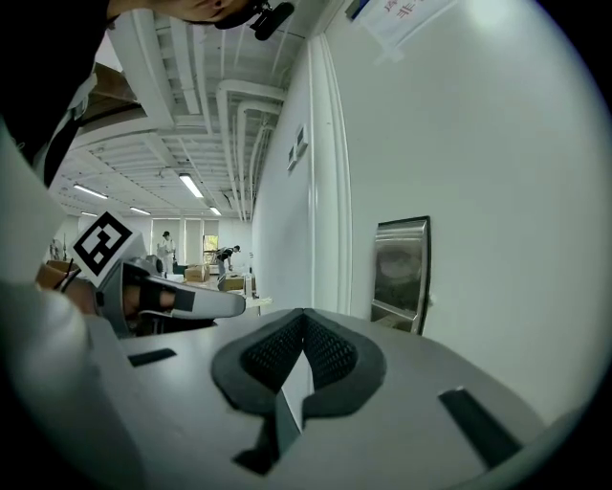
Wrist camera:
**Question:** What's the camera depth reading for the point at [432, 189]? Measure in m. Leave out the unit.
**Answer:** 0.115

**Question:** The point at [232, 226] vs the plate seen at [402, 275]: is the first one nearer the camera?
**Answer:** no

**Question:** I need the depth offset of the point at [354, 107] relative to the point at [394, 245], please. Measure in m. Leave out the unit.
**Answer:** 0.061

